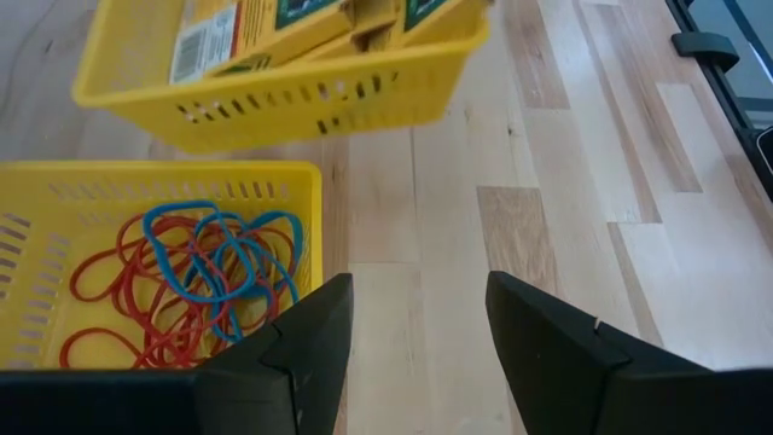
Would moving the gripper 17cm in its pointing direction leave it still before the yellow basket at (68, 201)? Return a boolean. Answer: false
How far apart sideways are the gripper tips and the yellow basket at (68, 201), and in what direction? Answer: It's 17.7cm left.
